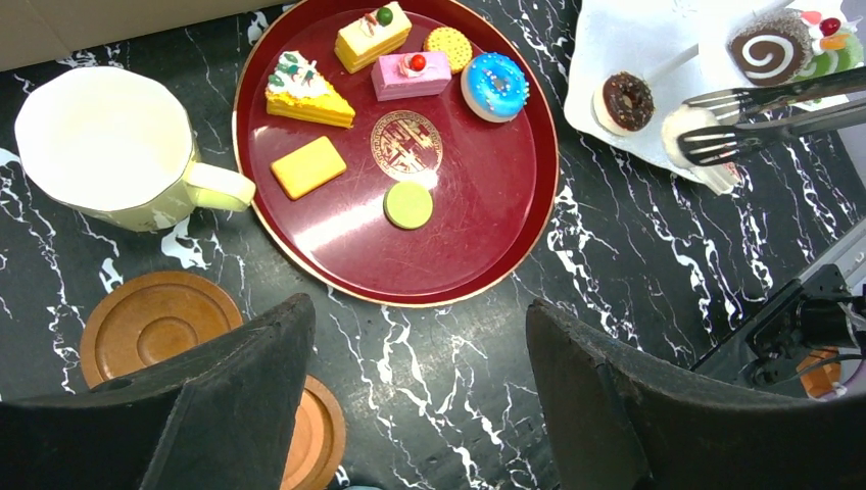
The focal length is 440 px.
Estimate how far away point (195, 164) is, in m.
0.267
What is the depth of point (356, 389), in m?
0.376
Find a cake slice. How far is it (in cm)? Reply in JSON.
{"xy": [301, 97], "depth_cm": 35.4}
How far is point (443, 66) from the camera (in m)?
0.400
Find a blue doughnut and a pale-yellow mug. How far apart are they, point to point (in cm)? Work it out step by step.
Blue doughnut: pixel (497, 86), depth ≈ 42.4 cm
Pale-yellow mug: pixel (103, 132), depth ≈ 24.0 cm
Offset across the image ≈ 26.4 cm
Depth offset = 42.4 − 24.0 = 18.4 cm
Distance = √(offset across the image² + depth offset²) = √(26.4² + 18.4²) = 32.2 cm
